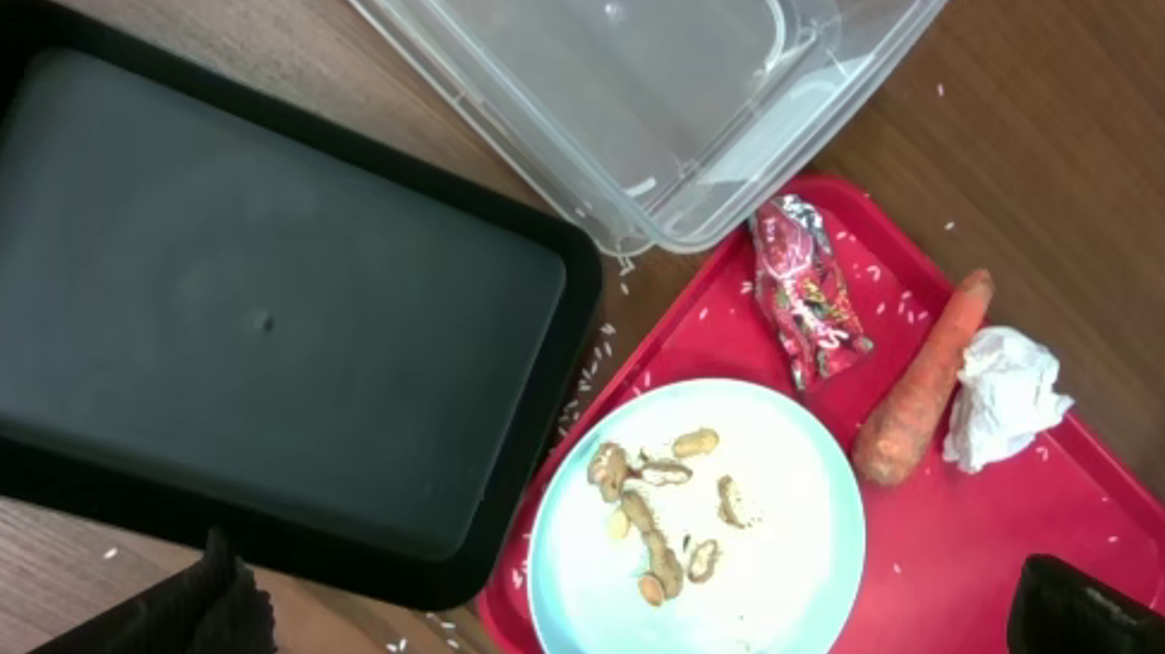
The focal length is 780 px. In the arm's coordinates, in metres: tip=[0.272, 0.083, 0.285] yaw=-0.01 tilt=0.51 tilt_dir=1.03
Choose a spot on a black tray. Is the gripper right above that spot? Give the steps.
Black tray: pixel (236, 329)
Going straight down, the gripper lands at: (471, 372)
Gap right in the picture ≈ -0.104 m
Gap up in the picture ≈ 0.020 m
Picture right, in the arm's axes = (cos(yaw), sin(yaw)) = (cos(-0.01), sin(-0.01)) = (1.000, -0.010)
Picture up, in the arm's axes = (-sin(yaw), cos(yaw)) = (0.010, 1.000)
Move = gap right × picture right + gap up × picture up = -0.104 × (1.000, -0.010) + 0.020 × (0.010, 1.000) = (-0.104, 0.021) m
Goal = tip + move = (0.272, 0.083) + (-0.104, 0.021) = (0.168, 0.104) m
Length of the move = √((-0.104)² + 0.021²) = 0.106 m
Lined up (within 0.02 m)? 0.106 ≥ 0.02, so no
